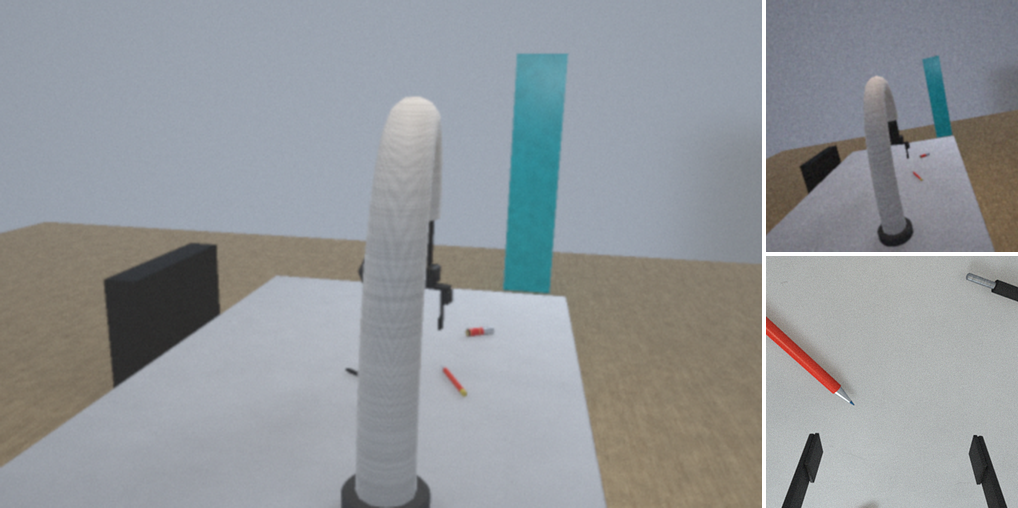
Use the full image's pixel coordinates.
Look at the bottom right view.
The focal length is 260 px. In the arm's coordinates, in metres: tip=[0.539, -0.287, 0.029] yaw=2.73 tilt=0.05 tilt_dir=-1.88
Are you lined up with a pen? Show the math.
Pen: at (789, 346)
Spot straight below the gripper: (897, 372)
Error right in the picture ~ -0.072 m
Error up in the picture ~ 0.022 m
Picture right, in the arm's axes = (cos(yaw), sin(yaw)) = (cos(2.73), sin(2.73)) = (-0.916, 0.400)
Picture up, in the arm's axes = (-sin(yaw), cos(yaw)) = (-0.400, -0.916)
Move = error right * picture right + error up * picture up = -0.072 * (-0.916, 0.400) + 0.022 * (-0.400, -0.916) = (0.057, -0.049) m
Goal = tip + move = (0.539, -0.287) + (0.057, -0.049) = (0.596, -0.336) m
Distance to move = sqrt(0.057**2 + (-0.049)**2) = 0.075 m
Lined up (within 0.02 m)? 0.075 >= 0.02, so no
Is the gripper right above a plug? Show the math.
Plug: at (1009, 291)
Spot straight below the gripper: (897, 372)
Error right in the picture ~ 0.064 m
Error up in the picture ~ 0.060 m
Picture right, in the arm's axes = (cos(yaw), sin(yaw)) = (cos(2.73), sin(2.73)) = (-0.916, 0.400)
Picture up, in the arm's axes = (-sin(yaw), cos(yaw)) = (-0.400, -0.916)
Move = error right * picture right + error up * picture up = 0.064 * (-0.916, 0.400) + 0.060 * (-0.400, -0.916) = (-0.083, -0.029) m
Goal = tip + move = (0.539, -0.287) + (-0.083, -0.029) = (0.456, -0.316) m
Distance to move = sqrt((-0.083)**2 + (-0.029)**2) = 0.088 m
Lined up (within 0.02 m)? 0.088 >= 0.02, so no
